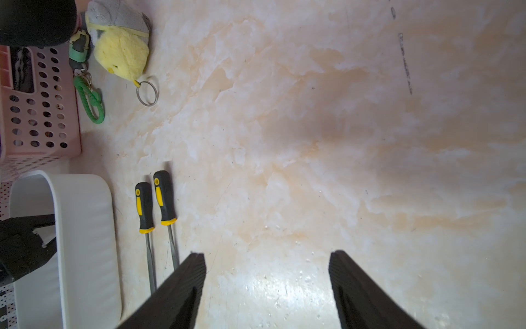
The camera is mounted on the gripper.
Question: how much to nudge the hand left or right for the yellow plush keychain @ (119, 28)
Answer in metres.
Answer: 0.162 left

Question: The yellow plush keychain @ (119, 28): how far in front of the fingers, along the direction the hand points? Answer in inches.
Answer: 7.1

